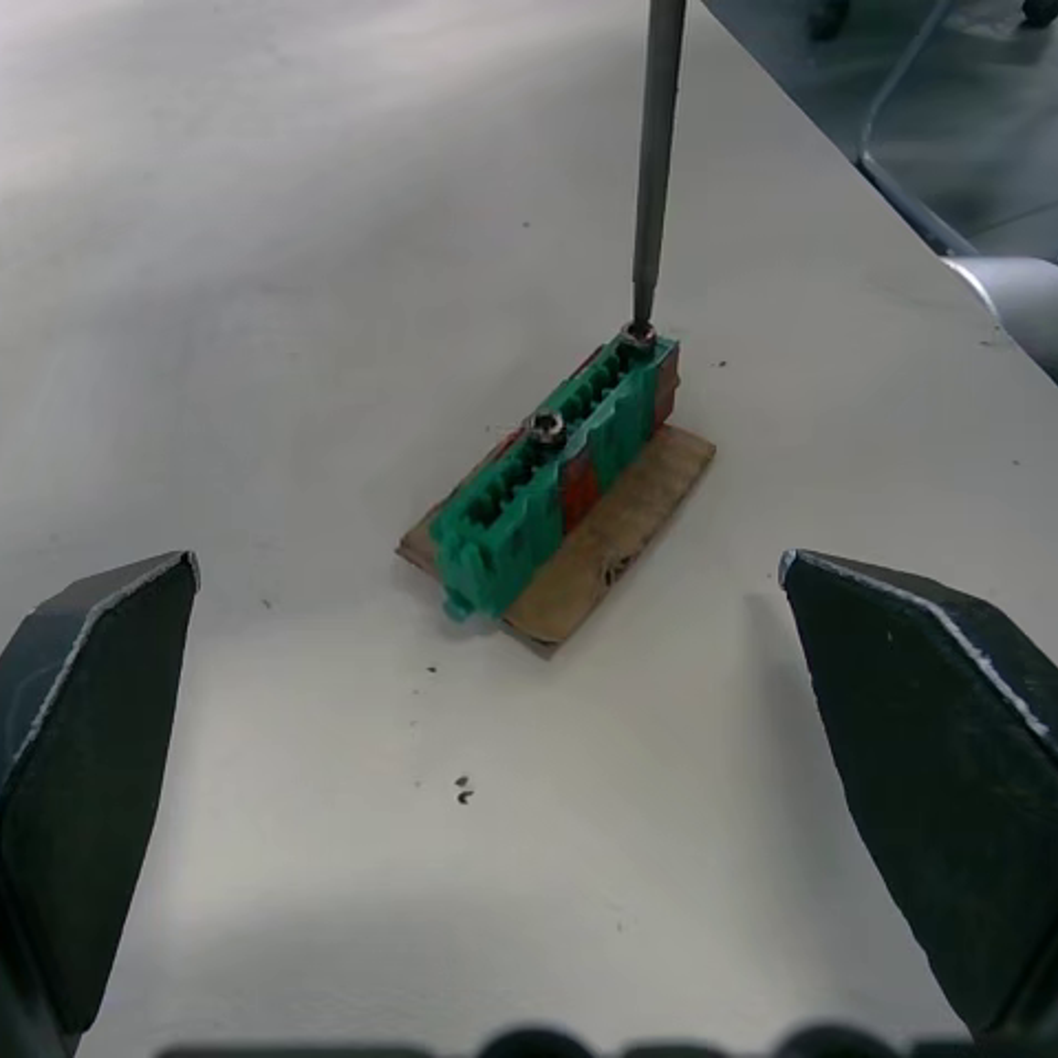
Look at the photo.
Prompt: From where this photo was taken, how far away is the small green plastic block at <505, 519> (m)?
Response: 0.11 m

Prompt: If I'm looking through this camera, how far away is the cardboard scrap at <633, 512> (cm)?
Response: 12 cm

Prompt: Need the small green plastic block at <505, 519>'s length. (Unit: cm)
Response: 5 cm

